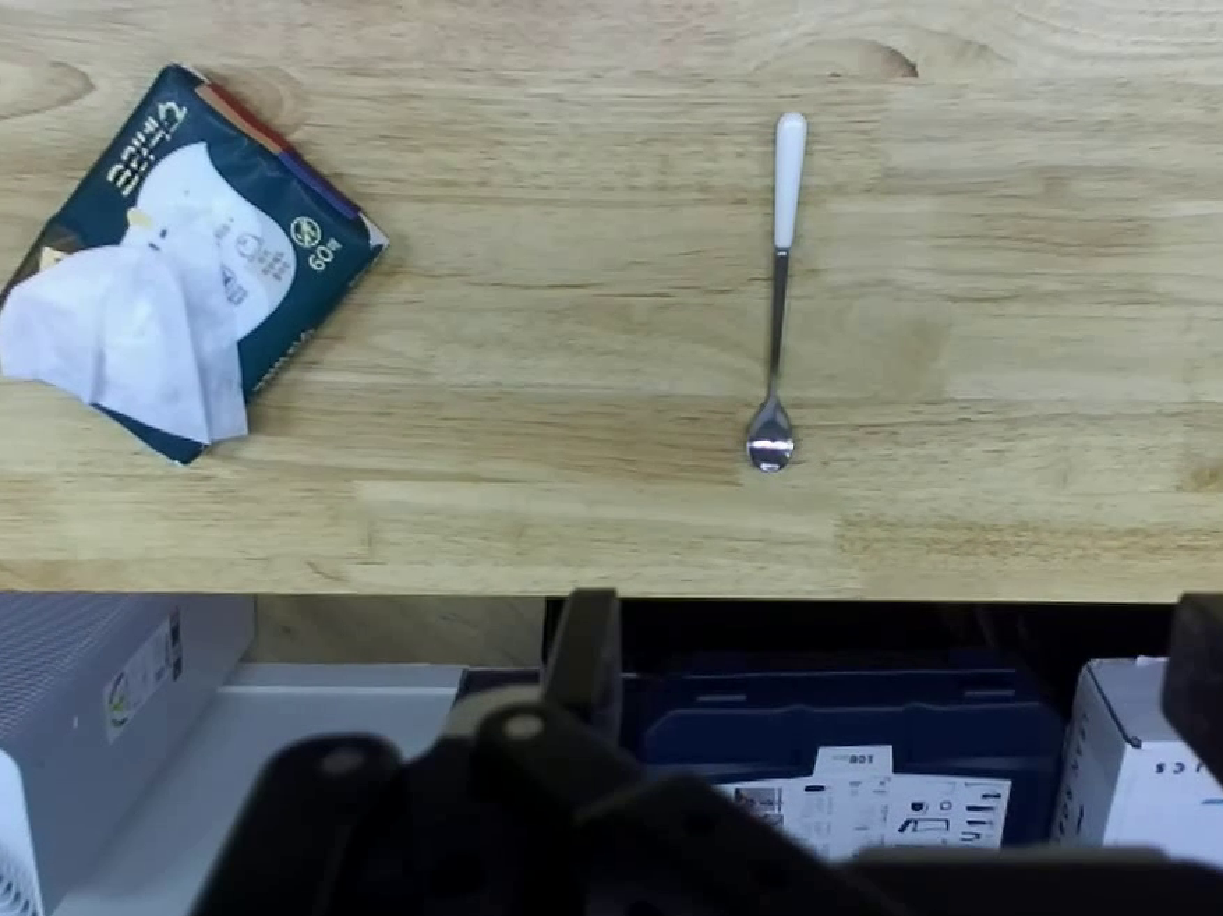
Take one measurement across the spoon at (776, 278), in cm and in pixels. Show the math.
True size ≈ 17.2 cm
Edges: (769, 472), (783, 116)
Size in pixels = √((783 − 769)² + (472 − 116)²) = 356 px
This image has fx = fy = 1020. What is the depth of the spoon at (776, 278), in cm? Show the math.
Depth = focal length × true size / size in pixels = 1020 × 17.2 / 356 = 49.3 cm
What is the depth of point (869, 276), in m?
0.502
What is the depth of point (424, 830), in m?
0.110
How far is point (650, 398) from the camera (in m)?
0.529
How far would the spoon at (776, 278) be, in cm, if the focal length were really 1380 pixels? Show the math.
Depth = focal length × true size / size in pixels = 1380 × 17.2 / 356 = 66.7 cm
